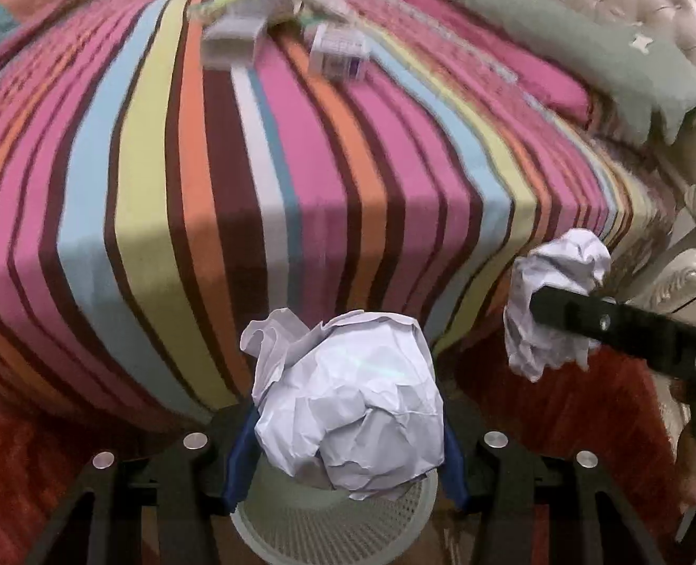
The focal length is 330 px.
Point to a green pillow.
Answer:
(582, 48)

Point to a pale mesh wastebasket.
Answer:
(335, 534)

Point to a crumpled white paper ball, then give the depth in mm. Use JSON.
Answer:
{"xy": [350, 402], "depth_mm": 78}

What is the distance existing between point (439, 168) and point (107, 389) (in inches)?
12.13

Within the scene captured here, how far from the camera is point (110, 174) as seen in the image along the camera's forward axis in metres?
0.142

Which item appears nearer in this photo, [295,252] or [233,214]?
[233,214]

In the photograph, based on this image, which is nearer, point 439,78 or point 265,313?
point 265,313

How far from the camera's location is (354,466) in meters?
0.072

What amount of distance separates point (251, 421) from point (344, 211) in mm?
126

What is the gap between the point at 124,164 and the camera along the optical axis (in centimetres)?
14.7

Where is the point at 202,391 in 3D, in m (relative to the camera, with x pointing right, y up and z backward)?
(-0.131, -0.097, -0.260)

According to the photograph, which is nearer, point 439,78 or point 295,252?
point 295,252

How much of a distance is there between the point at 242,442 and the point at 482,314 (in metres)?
0.322

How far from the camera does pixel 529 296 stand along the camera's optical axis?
0.133m

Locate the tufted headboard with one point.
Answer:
(662, 6)

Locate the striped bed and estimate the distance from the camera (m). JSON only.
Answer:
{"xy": [219, 181], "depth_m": 0.159}

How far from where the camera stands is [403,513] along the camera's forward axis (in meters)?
0.341

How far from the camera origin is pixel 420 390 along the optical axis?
0.088 meters

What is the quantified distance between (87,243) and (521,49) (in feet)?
2.302

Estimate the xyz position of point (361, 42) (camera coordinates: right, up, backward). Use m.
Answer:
(0.012, 0.210, -0.228)

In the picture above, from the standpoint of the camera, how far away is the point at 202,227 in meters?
0.152

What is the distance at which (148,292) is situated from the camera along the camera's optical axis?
155 millimetres
